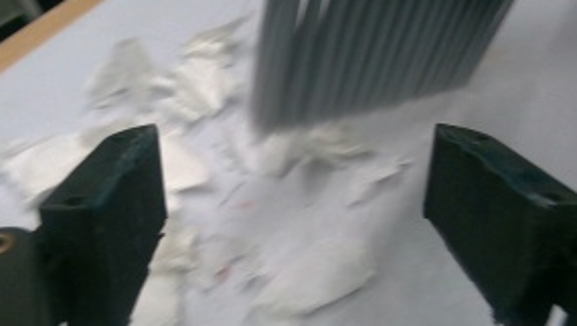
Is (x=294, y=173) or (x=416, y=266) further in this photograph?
(x=294, y=173)

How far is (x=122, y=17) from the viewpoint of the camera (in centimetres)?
45.1

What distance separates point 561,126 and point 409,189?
0.105 m

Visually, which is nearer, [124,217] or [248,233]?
[124,217]

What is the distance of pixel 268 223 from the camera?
0.796 feet

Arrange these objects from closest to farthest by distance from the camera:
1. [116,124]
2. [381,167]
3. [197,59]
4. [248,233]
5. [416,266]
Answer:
[416,266]
[248,233]
[381,167]
[116,124]
[197,59]

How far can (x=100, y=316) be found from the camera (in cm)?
7.7

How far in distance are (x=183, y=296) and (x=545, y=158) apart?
0.214 m

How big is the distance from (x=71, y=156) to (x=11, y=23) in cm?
169.3

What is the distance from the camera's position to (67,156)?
305 millimetres

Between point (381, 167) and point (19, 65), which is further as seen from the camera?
point (19, 65)

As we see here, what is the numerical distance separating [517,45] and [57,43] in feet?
1.339

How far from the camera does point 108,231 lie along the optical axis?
0.074 metres

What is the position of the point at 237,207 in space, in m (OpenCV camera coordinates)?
(-0.030, 0.026, 0.254)

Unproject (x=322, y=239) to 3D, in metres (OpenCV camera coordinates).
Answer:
(0.018, 0.041, 0.231)

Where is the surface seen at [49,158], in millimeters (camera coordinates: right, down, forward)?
(-170, -3, 306)

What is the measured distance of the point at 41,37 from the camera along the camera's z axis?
48.4 centimetres

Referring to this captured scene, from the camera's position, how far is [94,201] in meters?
0.072

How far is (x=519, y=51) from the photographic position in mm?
327

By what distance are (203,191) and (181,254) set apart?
0.045 meters

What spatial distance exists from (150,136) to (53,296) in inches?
1.70

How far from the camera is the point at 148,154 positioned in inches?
3.77

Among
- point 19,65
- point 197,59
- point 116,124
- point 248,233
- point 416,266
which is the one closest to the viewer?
point 416,266
